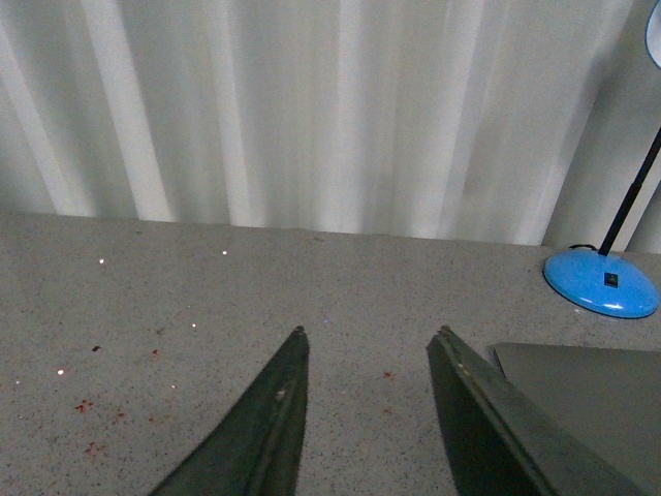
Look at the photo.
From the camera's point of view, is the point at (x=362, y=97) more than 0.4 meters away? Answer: Yes
